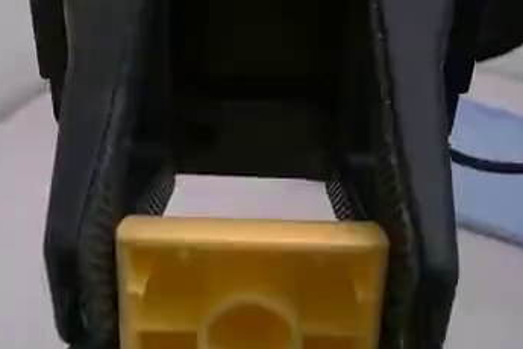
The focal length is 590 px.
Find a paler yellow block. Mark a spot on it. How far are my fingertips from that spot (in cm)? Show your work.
Where the fingertips would meet: pixel (249, 317), depth ~ 9.5 cm
Paler yellow block: pixel (249, 317), depth ~ 7.0 cm
Forward = object depth - fingertip depth = 7.0 - 9.5 = -2.5 cm
Right of the fingertips ~ 0.0 cm
Down from the fingertips ~ -0.9 cm
Straight-line distance = sqrt(forward**2 + right**2 + down**2) = sqrt((-2.5)**2 + 0.0**2 + (-0.9)**2) = 2.7 cm
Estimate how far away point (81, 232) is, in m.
0.061
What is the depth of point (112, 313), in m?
0.069
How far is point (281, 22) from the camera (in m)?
0.124
